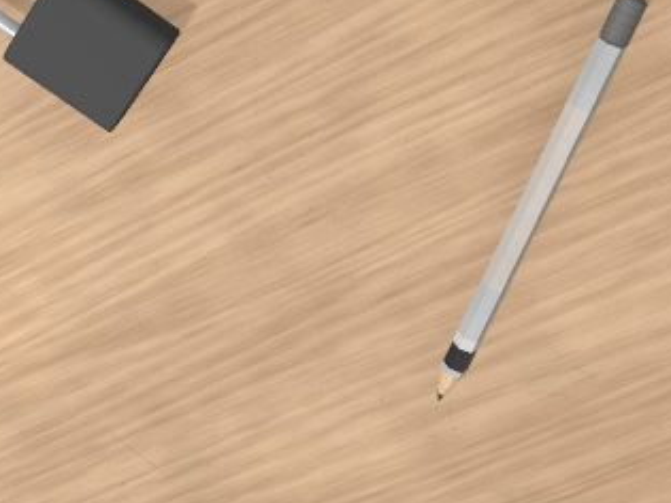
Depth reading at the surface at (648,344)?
13.4 inches
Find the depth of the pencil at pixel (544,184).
12.4 inches
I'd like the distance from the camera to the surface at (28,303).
14.0 inches
